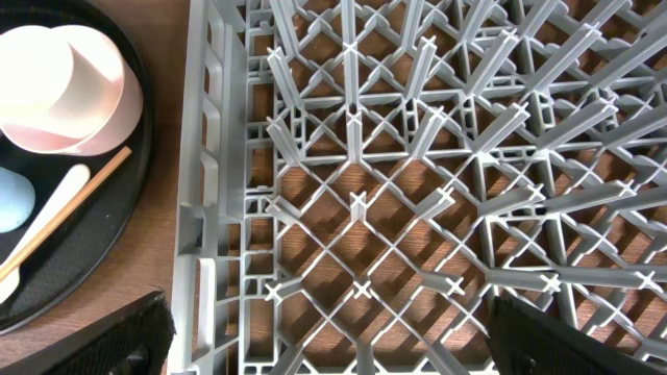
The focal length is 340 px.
Input: Estimate how much forward motion is left before the fingertips draw even with the round tray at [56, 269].
Output: Around 173 mm.
Input: Operator check: the round tray left or right of TCP?
Output: Left.
